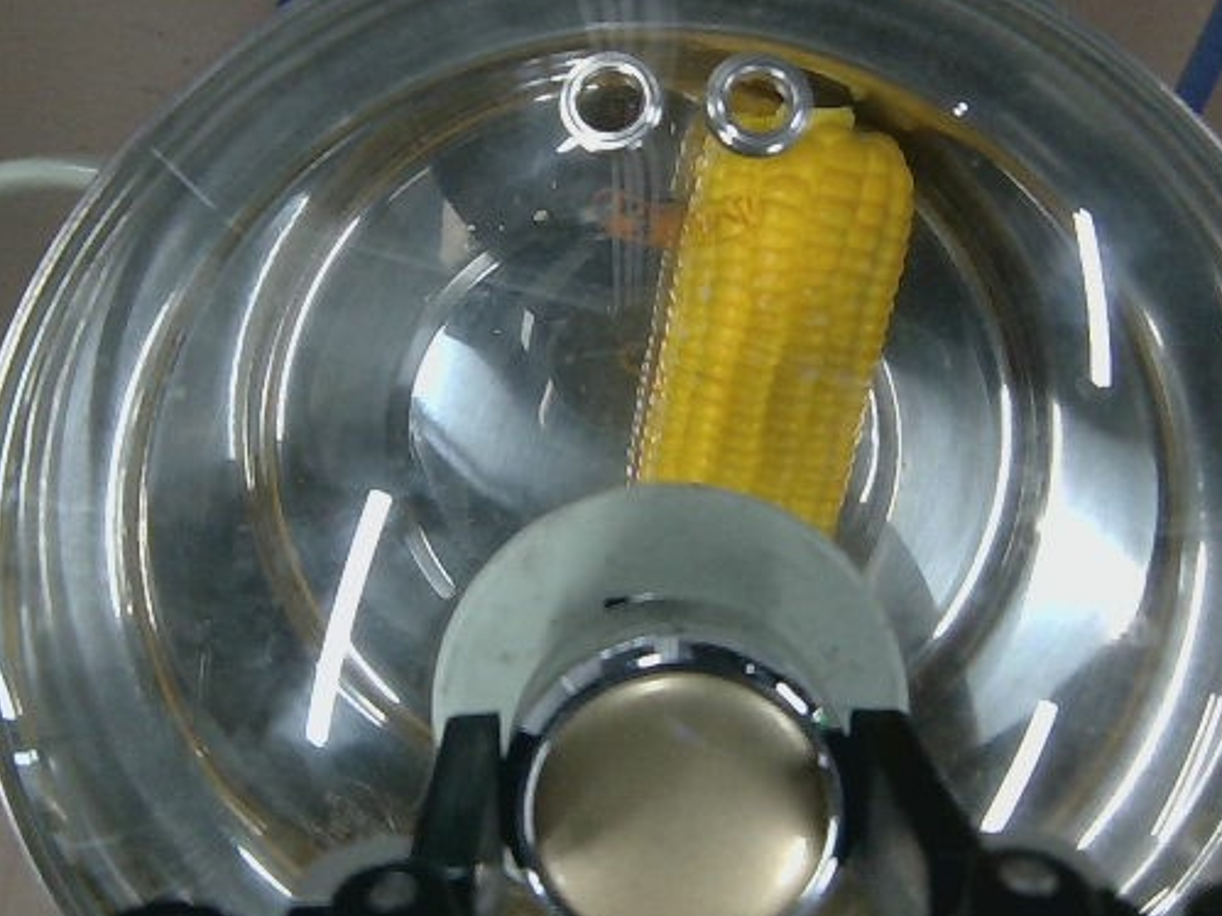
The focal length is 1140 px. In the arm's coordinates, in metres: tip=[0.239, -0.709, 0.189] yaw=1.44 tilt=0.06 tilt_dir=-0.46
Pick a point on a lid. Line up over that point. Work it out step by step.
Lid: pixel (326, 341)
Where the gripper would land: (674, 775)
Error right in the picture ≈ -0.077 m
Error up in the picture ≈ 0.045 m
Picture right, in the arm's axes = (cos(yaw), sin(yaw)) = (cos(1.44), sin(1.44)) = (0.130, 0.991)
Picture up, in the arm's axes = (-sin(yaw), cos(yaw)) = (-0.991, 0.130)
Move = error right * picture right + error up * picture up = -0.077 * (0.130, 0.991) + 0.045 * (-0.991, 0.130) = (-0.055, -0.070) m
Goal = tip + move = (0.239, -0.709) + (-0.055, -0.070) = (0.184, -0.779) m
Distance to move = sqrt((-0.055)^2 + (-0.070)^2) = 0.089 m
Lined up to begin with (within 0.02 m)? 0.089 >= 0.02, so no
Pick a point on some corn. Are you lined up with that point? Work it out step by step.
Corn: pixel (784, 273)
Where the gripper would land: (674, 775)
Error right in the picture ≈ 0.027 m
Error up in the picture ≈ 0.063 m
Picture right, in the arm's axes = (cos(yaw), sin(yaw)) = (cos(1.44), sin(1.44)) = (0.130, 0.991)
Picture up, in the arm's axes = (-sin(yaw), cos(yaw)) = (-0.991, 0.130)
Move = error right * picture right + error up * picture up = 0.027 * (0.130, 0.991) + 0.063 * (-0.991, 0.130) = (-0.059, 0.035) m
Goal = tip + move = (0.239, -0.709) + (-0.059, 0.035) = (0.180, -0.674) m
Distance to move = sqrt((-0.059)^2 + 0.035^2) = 0.069 m
Lined up (within 0.02 m)? 0.069 >= 0.02, so no
